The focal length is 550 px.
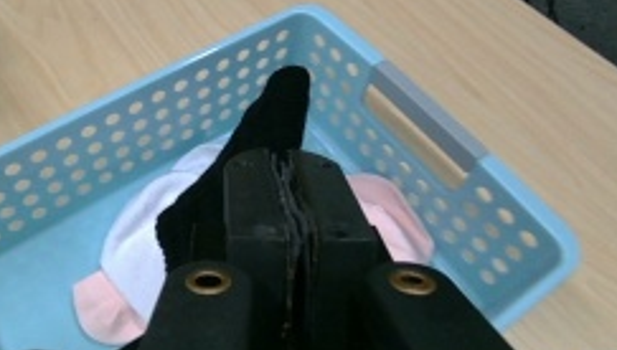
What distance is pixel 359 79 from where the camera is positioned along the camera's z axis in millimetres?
340

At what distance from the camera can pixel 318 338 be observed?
0.081 metres

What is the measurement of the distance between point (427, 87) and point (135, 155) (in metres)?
0.228

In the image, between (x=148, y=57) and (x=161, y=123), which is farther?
(x=148, y=57)

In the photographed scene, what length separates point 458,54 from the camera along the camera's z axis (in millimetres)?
458

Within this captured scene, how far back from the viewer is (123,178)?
343 millimetres

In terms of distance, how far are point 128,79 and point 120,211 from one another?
118 millimetres

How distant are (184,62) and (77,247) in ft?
0.435

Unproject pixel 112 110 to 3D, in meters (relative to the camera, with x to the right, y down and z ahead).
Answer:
(-0.109, -0.036, 0.295)

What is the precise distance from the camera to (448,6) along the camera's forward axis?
48.8 cm

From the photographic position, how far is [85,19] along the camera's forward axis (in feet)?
1.428

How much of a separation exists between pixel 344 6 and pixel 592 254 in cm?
26.3

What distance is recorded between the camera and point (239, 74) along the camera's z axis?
34.9 cm

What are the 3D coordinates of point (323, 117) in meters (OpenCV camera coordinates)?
(0.009, -0.040, 0.385)

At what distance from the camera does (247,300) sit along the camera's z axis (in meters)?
0.069

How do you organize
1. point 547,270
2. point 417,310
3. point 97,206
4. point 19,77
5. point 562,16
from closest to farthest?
1. point 417,310
2. point 547,270
3. point 97,206
4. point 19,77
5. point 562,16

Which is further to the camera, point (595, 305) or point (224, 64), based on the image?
point (595, 305)

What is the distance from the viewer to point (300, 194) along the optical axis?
0.094 metres

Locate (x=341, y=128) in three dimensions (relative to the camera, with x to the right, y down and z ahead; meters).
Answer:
(0.021, -0.032, 0.375)

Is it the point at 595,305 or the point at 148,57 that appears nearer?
the point at 595,305

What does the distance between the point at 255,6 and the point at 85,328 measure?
0.969 ft

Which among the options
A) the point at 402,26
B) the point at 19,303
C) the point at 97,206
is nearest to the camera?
the point at 19,303

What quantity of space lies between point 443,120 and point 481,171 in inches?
1.31
